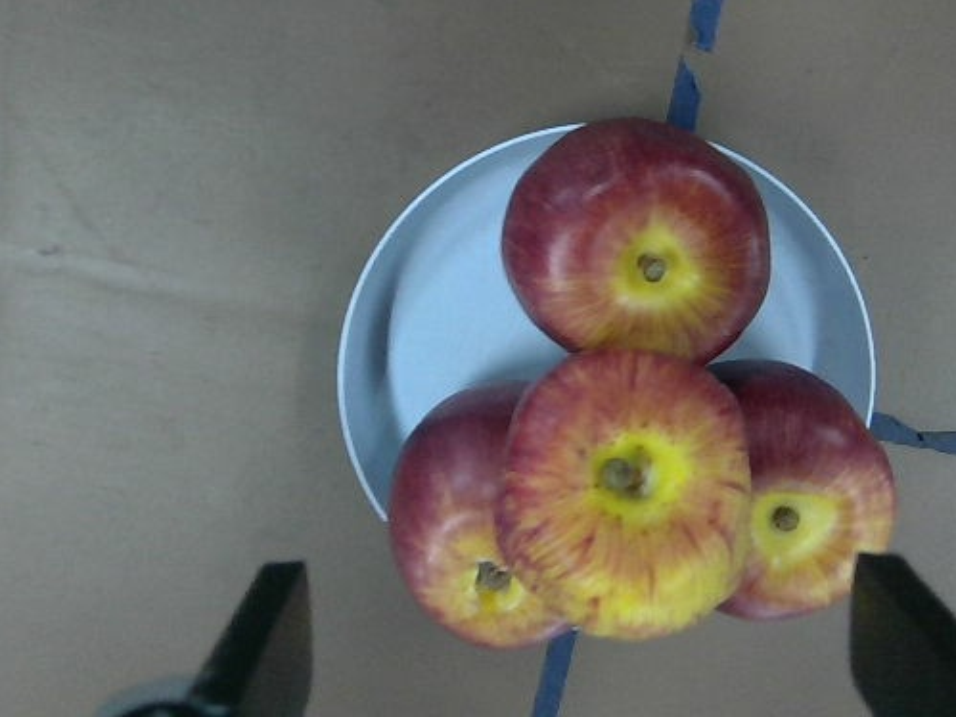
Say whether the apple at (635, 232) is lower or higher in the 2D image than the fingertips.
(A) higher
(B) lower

(A) higher

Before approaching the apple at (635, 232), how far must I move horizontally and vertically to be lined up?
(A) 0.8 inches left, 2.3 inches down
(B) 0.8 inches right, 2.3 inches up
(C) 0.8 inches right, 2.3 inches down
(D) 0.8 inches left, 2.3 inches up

(B) 0.8 inches right, 2.3 inches up

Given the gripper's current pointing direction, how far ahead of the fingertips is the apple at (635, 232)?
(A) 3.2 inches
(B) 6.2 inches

(A) 3.2 inches

